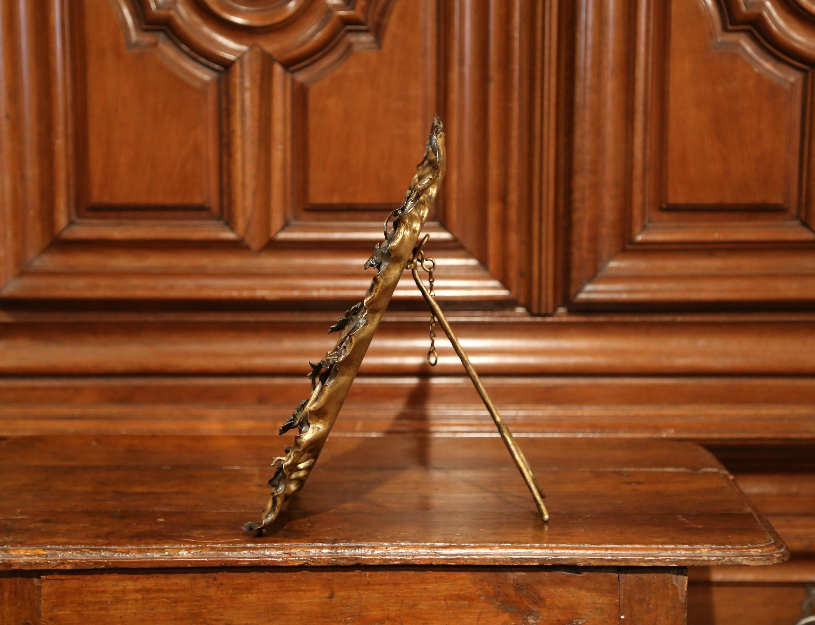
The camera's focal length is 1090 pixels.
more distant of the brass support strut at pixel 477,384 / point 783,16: Point 783,16
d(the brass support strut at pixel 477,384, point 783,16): 512 mm
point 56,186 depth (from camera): 1063 mm
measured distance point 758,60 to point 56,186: 691 mm
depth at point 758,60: 1041 mm
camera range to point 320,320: 1056 mm
